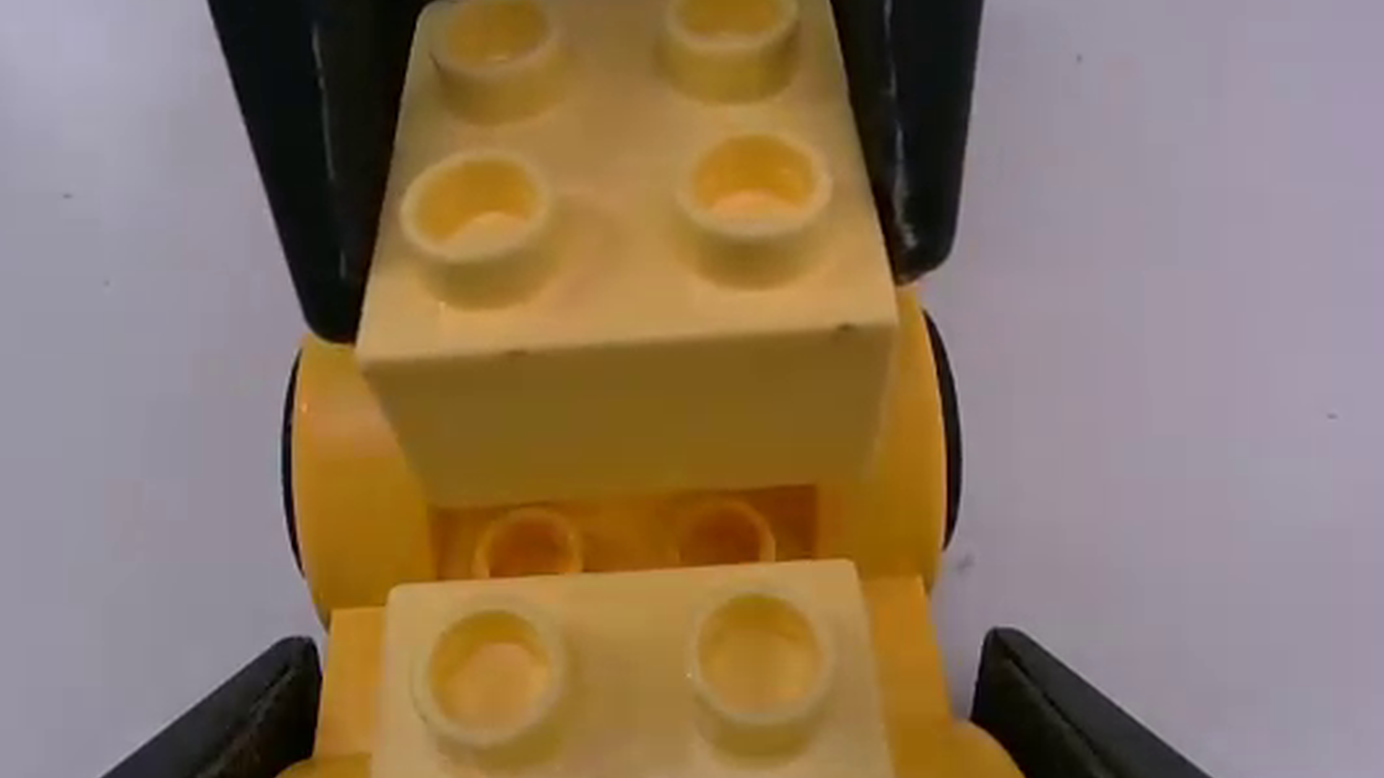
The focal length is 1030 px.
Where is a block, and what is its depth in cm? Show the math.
Position in the image: (630, 287)
Opposite edges: (376, 256), (874, 221)
Apparent size = sqrt((874 - 376)**2 + (256 - 221)**2) = 499 px
Actual size ~ 3.2 cm
Distance = focal length * actual size / apparent size = 1030 * 3.2 / 499 = 6.6 cm
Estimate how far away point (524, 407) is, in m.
0.066
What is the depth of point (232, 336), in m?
0.130
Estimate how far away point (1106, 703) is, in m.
0.078
